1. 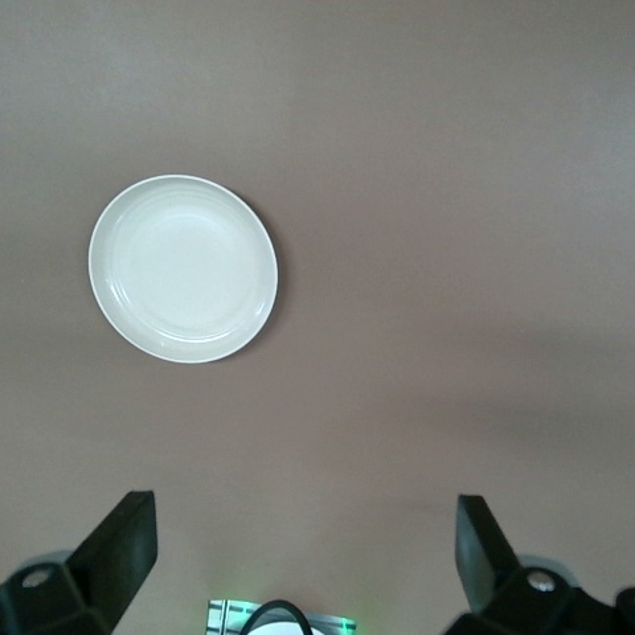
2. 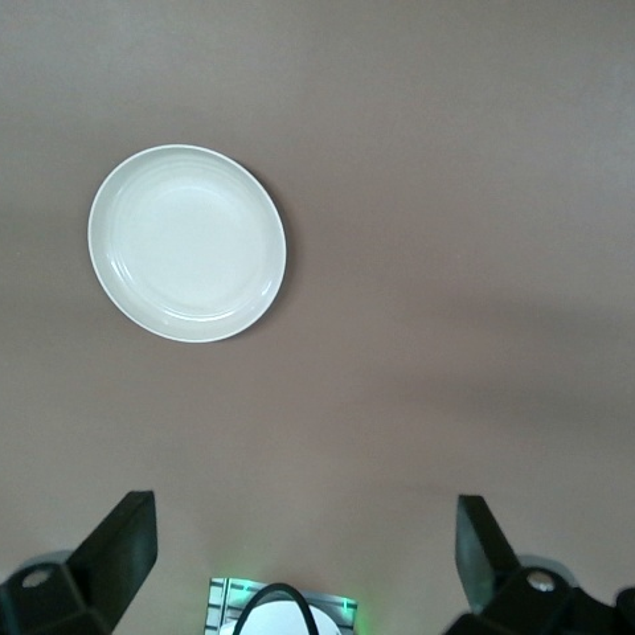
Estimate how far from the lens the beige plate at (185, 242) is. 52.7cm
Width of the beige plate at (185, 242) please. 20.2cm
